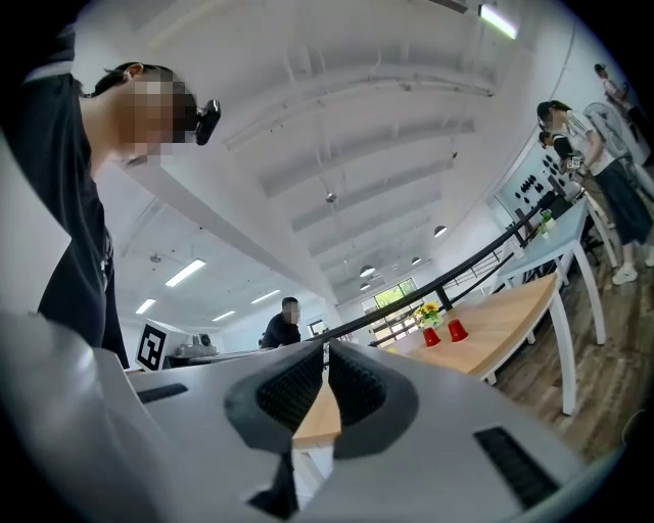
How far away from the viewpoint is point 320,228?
432.3cm

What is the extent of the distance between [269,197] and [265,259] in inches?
58.74

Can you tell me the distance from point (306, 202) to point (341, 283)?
4.73 meters

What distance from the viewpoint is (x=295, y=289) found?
6.53m

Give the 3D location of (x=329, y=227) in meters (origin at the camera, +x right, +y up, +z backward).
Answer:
(0.110, 1.132, -4.446)

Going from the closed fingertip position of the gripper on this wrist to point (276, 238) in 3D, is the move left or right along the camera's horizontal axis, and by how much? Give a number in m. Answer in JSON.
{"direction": "left", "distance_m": 0.808}

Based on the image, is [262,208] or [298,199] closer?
[262,208]

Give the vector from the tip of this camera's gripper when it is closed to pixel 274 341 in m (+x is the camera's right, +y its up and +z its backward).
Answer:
(-0.567, -0.796, -1.471)

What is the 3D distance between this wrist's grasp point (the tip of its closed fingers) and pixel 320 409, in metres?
0.60

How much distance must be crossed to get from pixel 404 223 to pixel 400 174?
7.946ft

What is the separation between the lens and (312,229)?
166.51 inches

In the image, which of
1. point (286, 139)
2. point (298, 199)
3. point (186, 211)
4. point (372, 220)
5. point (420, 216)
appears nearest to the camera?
point (186, 211)

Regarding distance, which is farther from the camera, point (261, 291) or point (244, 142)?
point (261, 291)

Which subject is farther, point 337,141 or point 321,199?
point 321,199

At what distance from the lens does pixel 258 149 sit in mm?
1946

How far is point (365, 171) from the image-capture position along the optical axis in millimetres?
3206

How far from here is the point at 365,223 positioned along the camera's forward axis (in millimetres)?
4929

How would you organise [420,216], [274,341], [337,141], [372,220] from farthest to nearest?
[420,216] → [372,220] → [337,141] → [274,341]

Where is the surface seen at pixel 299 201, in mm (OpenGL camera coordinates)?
(-597, 1480, -3380)

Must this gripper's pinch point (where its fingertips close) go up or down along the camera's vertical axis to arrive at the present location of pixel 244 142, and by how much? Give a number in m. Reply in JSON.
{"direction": "up", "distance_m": 1.790}

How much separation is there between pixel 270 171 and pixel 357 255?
486.9cm

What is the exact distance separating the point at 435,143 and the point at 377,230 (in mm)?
3312

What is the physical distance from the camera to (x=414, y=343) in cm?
74.4

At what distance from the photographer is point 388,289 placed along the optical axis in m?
6.72

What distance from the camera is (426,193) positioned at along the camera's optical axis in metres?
4.63

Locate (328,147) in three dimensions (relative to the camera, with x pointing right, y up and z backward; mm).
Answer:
(49, 2106, -2352)

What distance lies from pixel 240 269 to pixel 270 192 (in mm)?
2708
